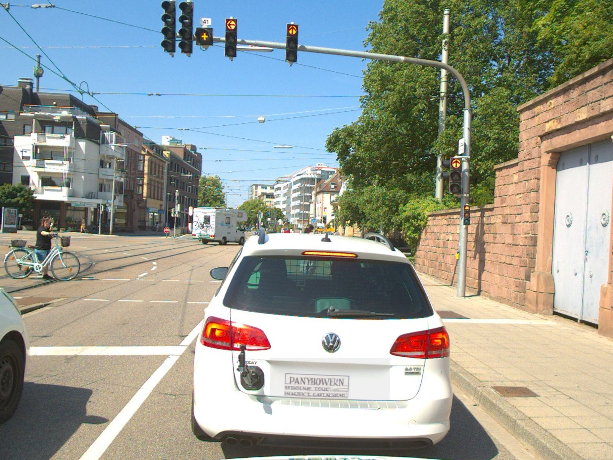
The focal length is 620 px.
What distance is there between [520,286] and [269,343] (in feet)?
32.4

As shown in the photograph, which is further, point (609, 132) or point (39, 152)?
point (39, 152)

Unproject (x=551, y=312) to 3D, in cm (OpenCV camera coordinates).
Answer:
(450, 144, 1139)

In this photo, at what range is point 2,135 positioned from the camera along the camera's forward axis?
69.5 m

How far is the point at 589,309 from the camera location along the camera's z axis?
10.2 m

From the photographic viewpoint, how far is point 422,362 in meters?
3.67

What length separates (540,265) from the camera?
11.8m

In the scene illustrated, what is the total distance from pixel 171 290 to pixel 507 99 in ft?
53.5

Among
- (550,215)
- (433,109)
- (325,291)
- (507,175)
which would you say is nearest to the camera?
(325,291)

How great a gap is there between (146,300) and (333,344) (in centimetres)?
918

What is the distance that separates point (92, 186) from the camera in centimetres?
7281

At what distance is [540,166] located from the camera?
11.8 metres

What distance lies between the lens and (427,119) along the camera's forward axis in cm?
2533

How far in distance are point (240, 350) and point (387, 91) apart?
21592 mm

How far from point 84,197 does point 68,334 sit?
65.5 metres

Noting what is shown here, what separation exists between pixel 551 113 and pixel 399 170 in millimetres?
17705

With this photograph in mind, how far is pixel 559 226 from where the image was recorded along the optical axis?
37.7ft

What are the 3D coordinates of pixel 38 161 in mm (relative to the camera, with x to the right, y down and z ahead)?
(-29822, -7252, 68667)

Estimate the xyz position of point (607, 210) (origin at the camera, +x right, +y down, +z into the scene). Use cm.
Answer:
(474, -29, 976)

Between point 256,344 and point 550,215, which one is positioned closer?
point 256,344

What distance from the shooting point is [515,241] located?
506 inches

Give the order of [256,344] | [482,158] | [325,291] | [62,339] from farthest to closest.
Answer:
[482,158] → [62,339] → [325,291] → [256,344]

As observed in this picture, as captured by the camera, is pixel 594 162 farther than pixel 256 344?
Yes
